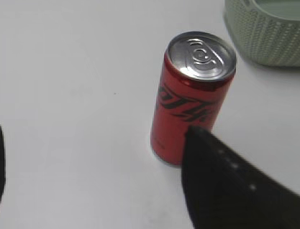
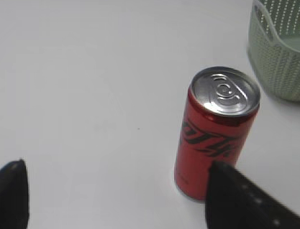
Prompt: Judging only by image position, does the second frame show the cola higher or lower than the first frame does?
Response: Lower

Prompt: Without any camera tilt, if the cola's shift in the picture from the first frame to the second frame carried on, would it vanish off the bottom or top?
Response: Bottom

